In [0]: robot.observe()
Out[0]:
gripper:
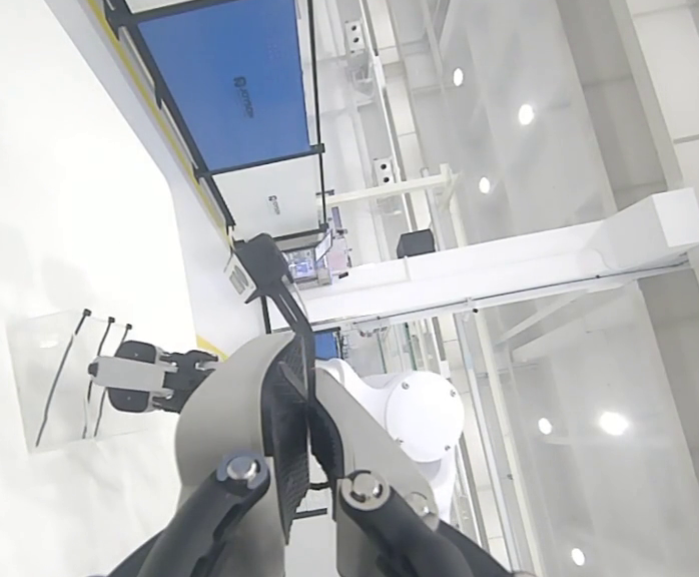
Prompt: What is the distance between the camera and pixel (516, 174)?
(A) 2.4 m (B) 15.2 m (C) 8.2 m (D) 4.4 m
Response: D

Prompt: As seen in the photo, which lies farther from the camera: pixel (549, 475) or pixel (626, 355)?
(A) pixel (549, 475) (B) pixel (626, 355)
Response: A

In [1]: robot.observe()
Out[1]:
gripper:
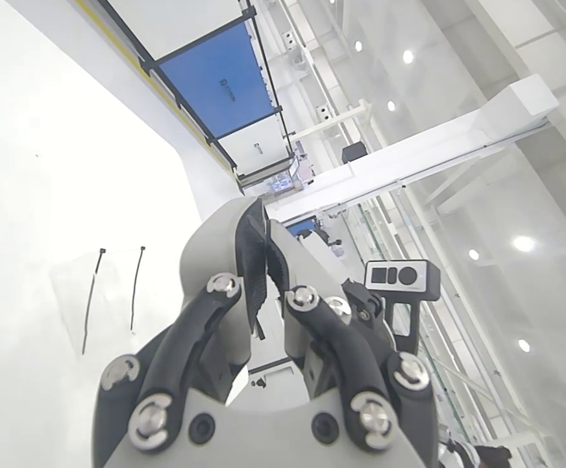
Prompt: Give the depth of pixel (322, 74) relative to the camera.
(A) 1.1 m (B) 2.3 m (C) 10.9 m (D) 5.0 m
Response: D

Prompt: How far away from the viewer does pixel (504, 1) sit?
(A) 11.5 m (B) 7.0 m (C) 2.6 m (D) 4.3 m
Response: C

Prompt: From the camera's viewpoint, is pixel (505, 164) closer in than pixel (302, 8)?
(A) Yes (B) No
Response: A

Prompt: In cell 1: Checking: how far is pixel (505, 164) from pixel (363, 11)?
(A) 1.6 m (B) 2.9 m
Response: B

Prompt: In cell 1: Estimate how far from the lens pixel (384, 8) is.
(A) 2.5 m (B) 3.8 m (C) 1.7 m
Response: B

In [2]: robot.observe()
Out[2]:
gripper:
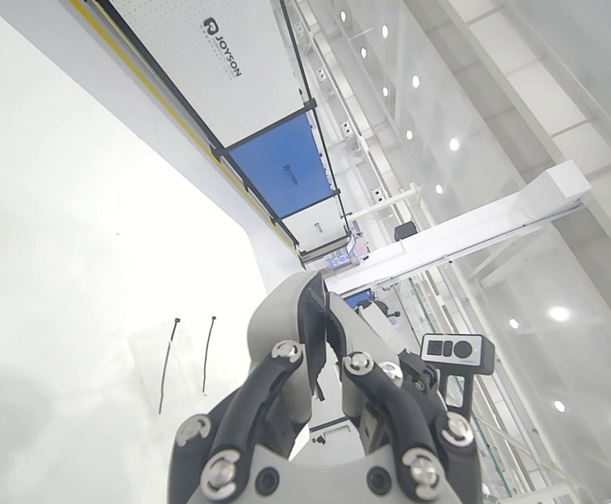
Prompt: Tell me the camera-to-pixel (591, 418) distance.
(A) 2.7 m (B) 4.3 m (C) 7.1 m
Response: A

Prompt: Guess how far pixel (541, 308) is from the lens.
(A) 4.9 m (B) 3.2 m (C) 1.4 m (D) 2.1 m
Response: B

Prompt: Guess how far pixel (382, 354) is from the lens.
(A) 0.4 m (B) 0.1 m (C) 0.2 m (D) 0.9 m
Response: B

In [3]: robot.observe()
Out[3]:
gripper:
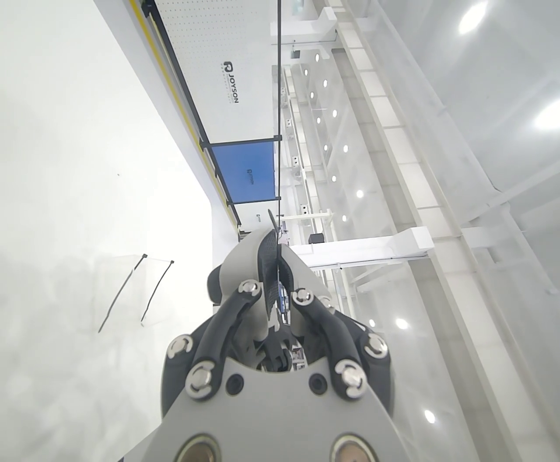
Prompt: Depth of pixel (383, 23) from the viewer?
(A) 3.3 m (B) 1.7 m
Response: A

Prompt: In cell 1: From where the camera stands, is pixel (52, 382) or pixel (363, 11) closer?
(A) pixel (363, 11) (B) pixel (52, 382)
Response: B

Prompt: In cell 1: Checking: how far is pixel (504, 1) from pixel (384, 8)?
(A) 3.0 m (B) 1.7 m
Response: B

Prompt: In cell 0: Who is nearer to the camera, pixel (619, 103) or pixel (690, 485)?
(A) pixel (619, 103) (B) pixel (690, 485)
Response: B

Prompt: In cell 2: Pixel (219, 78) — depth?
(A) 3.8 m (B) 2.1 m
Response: B

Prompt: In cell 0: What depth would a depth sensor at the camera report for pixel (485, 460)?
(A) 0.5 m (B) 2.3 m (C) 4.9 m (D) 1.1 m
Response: C

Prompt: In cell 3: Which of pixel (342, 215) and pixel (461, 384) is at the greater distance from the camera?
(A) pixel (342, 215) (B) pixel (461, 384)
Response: A

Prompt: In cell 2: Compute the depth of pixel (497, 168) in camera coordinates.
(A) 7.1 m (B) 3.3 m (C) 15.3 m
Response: B

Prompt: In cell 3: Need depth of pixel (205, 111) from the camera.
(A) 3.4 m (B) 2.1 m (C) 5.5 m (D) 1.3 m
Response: B

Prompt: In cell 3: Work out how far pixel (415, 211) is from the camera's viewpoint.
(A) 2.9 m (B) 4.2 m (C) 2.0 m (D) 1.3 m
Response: A

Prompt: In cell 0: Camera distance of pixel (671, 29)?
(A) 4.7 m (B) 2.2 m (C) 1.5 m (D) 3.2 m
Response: D

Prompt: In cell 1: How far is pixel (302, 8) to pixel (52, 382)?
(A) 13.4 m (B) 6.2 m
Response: B

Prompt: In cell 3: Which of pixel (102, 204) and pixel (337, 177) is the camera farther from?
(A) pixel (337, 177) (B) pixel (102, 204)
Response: A

